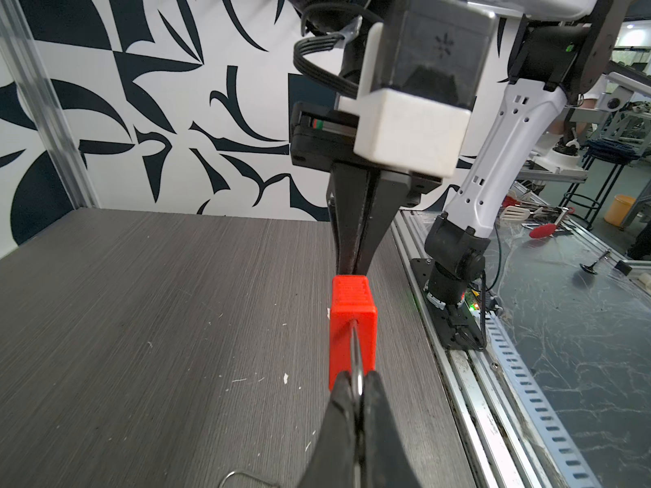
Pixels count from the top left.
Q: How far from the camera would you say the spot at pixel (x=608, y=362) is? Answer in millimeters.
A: 381 mm
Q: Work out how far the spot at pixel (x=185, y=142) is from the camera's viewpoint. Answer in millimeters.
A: 650 mm
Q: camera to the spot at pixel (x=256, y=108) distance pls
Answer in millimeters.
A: 605 mm
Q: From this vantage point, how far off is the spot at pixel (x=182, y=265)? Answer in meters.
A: 0.533 m
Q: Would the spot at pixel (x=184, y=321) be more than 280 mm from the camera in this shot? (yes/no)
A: Yes
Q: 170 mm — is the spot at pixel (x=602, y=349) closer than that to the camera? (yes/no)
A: No
